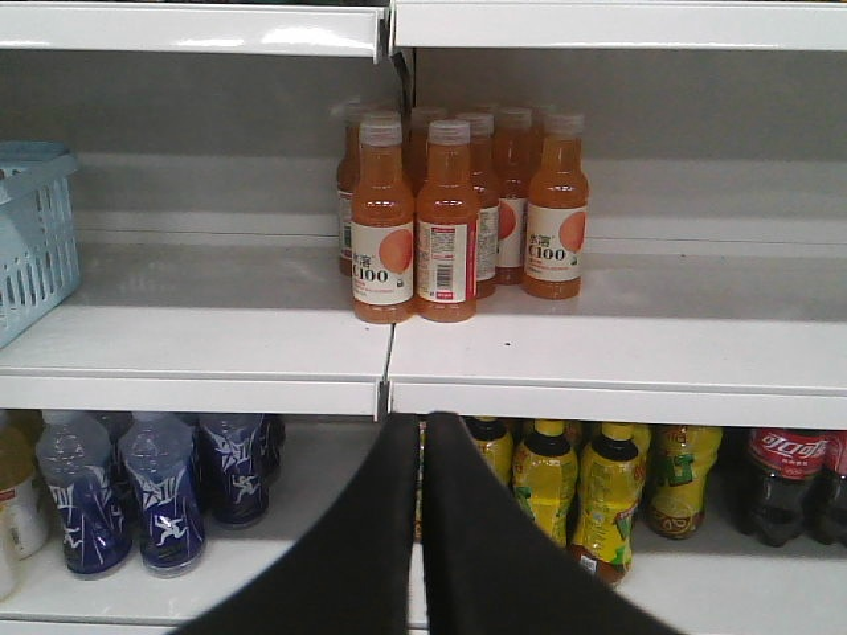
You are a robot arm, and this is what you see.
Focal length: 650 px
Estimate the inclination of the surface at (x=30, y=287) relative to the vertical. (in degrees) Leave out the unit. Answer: 6
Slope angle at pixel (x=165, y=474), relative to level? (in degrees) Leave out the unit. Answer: 85
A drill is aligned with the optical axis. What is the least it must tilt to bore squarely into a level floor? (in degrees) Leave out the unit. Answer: 64
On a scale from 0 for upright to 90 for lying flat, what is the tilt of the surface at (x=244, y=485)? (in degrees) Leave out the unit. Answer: 3
